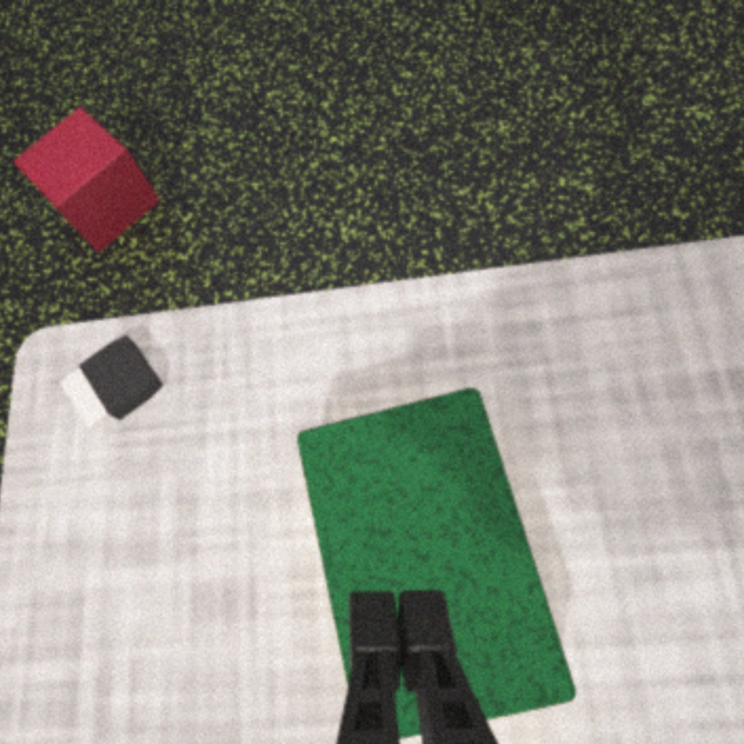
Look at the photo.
the block at pixel (89, 178) lateral offset from the gripper axis ... 10 centimetres to the left
the sponge at pixel (437, 532) fingertip range ... 6 centimetres
the plug at pixel (112, 382) fingertip range ... 15 centimetres
